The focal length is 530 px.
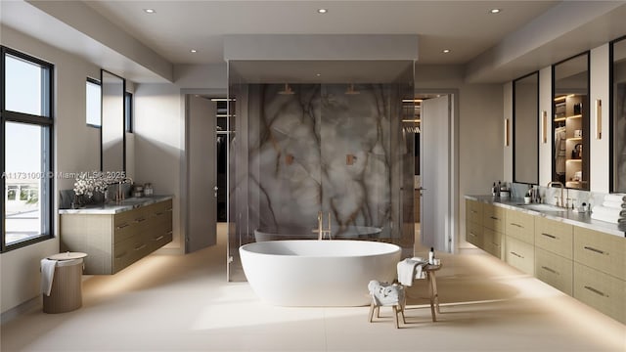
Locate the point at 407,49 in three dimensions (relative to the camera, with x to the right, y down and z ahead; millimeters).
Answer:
(962, -1291, 5398)

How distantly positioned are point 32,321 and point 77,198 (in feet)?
4.64

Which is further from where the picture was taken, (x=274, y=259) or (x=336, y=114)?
(x=336, y=114)

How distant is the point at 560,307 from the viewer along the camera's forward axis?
15.1ft

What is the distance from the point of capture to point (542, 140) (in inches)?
231

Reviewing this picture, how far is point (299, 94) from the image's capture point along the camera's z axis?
556 centimetres

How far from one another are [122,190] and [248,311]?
3079 mm

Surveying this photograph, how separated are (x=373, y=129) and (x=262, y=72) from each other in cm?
130

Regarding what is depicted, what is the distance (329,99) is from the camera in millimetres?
5602

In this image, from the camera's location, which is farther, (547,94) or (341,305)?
(547,94)

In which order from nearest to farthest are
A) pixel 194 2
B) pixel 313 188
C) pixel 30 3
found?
1. pixel 30 3
2. pixel 194 2
3. pixel 313 188

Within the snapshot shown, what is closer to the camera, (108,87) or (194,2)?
(194,2)

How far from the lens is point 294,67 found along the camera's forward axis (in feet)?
17.9

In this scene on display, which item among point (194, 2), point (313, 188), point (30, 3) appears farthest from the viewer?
point (313, 188)

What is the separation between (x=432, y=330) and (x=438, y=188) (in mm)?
3688

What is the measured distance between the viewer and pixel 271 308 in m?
4.49

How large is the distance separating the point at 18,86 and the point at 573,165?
510cm

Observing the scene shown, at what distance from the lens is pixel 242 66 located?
547 centimetres

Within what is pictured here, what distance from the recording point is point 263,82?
5516mm

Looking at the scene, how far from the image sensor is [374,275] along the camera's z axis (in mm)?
4426

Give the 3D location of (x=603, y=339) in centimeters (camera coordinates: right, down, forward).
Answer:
(204, 115, 373)

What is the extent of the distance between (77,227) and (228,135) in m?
1.71

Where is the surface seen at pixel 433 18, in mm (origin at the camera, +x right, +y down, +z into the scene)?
(1097, -1435, 4809)
